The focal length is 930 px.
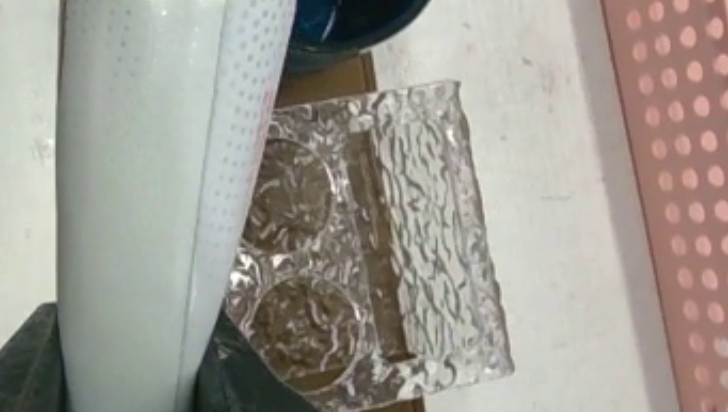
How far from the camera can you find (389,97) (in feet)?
1.03

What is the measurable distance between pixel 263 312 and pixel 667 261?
242mm

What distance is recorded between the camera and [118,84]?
104 millimetres

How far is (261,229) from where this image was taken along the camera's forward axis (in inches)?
11.70

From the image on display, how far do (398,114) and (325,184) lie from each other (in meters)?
0.03

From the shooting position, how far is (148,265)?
107 mm

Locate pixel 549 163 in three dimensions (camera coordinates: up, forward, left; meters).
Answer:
(0.020, 0.464, -0.083)

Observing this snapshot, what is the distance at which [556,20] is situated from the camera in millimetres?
469

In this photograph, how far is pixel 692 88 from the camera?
42.9cm

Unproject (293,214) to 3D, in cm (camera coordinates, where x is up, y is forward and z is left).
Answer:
(-0.3, 30.1, 2.4)

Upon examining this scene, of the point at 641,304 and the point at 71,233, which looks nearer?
the point at 71,233

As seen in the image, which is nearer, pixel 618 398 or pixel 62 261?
pixel 62 261

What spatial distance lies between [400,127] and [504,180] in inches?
5.89

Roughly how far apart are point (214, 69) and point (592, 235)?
38.3 centimetres

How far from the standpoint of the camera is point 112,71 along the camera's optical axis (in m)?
0.10

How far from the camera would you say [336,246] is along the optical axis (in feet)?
1.00

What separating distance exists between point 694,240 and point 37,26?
0.985 ft

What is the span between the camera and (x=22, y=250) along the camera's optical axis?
0.37 m

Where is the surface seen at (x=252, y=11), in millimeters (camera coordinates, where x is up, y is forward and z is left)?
(23, 109, 13)

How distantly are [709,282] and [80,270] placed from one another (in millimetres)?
384
